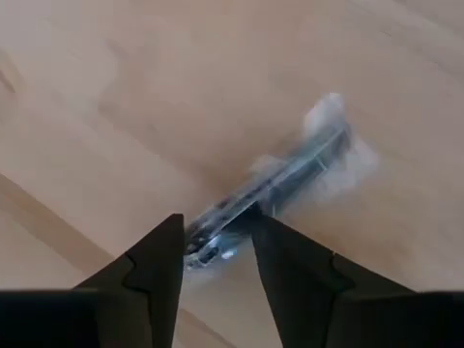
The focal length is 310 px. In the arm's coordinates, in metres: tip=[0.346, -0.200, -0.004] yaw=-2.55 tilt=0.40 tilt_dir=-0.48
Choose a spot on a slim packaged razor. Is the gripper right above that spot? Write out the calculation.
Slim packaged razor: pixel (268, 197)
Going straight down, the gripper lands at: (221, 231)
Gap right in the image ≈ 0.016 m
Gap up in the image ≈ 0.012 m
Image right, in the arm's axes = (cos(yaw), sin(yaw)) = (cos(-2.55), sin(-2.55)) = (-0.830, -0.558)
Image up, in the arm's axes = (-sin(yaw), cos(yaw)) = (0.558, -0.830)
Move = gap right × image right + gap up × image up = 0.016 × (-0.830, -0.558) + 0.012 × (0.558, -0.830) = (-0.007, -0.019) m
Target = tip + move = (0.346, -0.200) + (-0.007, -0.019) = (0.339, -0.219) m
Length of the move = √((-0.007)² + (-0.019)²) = 0.02025 m
Lined up (within 0.02 m)? 0.02025 ≥ 0.02, so no
